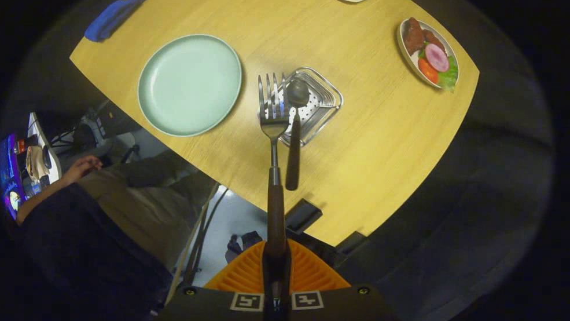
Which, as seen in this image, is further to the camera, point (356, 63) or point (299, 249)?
point (356, 63)

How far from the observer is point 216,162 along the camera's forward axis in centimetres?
34.1

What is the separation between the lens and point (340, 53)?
0.28 metres

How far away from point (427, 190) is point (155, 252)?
634 millimetres

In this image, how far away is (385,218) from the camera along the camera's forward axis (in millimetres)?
384

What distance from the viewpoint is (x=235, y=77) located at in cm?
27.7

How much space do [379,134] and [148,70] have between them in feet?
1.50

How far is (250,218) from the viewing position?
1.17 metres

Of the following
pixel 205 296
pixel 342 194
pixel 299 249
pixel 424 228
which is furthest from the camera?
pixel 424 228

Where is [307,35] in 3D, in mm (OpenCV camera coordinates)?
(42, -256, 265)

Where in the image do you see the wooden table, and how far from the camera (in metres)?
[366,148], 0.331 metres

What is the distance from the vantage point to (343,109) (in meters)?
0.31

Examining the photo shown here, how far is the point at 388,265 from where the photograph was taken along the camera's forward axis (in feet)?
1.43

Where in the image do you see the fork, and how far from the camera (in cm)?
(272, 119), 16.8 cm

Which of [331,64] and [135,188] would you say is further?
[135,188]

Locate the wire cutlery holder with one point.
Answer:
[322, 103]

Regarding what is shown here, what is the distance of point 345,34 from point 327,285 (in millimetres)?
399

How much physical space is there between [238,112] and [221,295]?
1.000 feet

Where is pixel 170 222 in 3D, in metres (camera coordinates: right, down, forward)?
(-0.272, 0.167, 0.369)

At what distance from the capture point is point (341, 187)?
1.171ft
